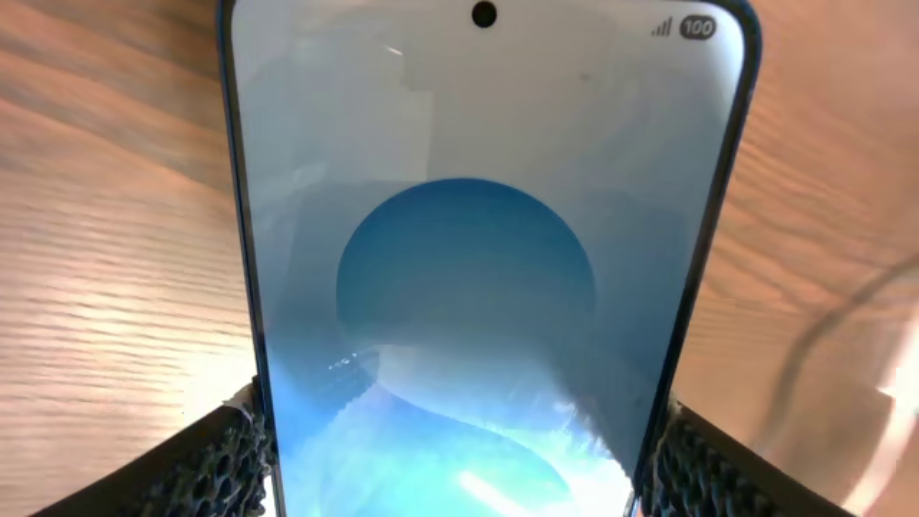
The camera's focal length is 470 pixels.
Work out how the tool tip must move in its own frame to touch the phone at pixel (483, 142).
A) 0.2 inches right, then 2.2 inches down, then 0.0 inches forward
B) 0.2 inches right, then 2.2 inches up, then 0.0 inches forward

B

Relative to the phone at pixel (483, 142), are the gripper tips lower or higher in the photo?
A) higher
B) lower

B

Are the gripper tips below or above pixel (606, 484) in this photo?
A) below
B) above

B

